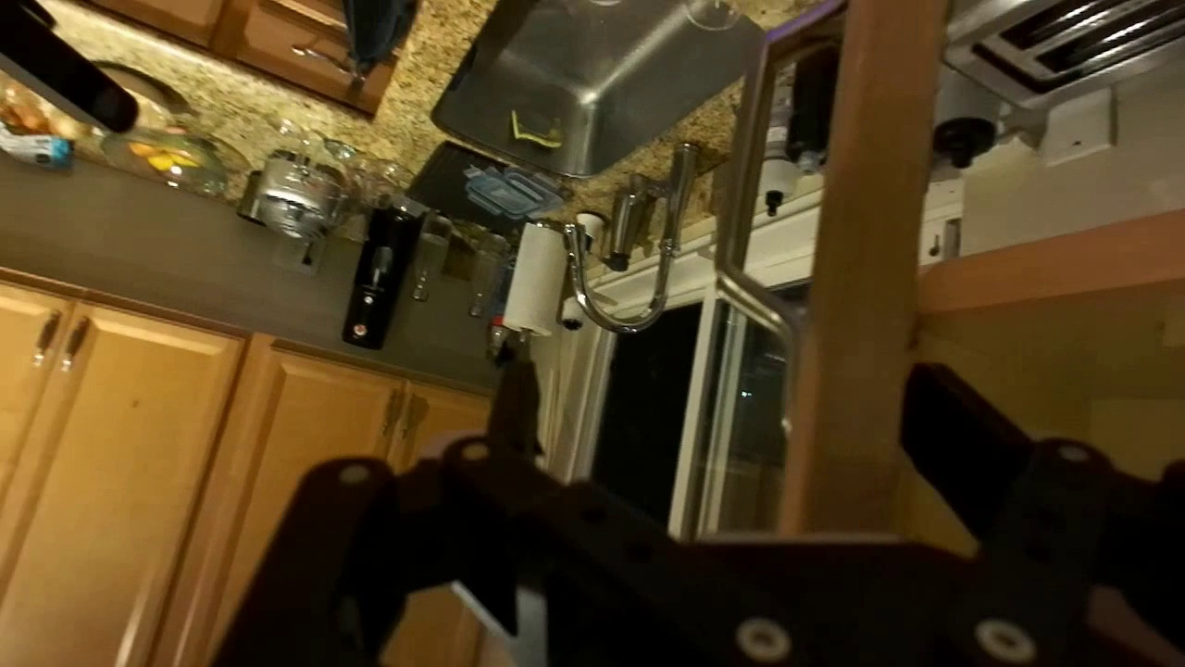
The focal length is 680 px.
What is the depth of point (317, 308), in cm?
204.8
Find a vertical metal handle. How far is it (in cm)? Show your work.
Position in the image: (56, 316)
Edge pixels: (35, 366), (56, 310)
Span in pixels = √((56 − 35)² + (366 − 310)²) = 60 px
Actual span ≈ 13.9 cm
Depth = focal length × actual span ÷ span in pixels = 680 × 13.9 ÷ 60 = 157.5 cm
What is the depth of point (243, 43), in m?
1.65
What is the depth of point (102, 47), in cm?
158.2
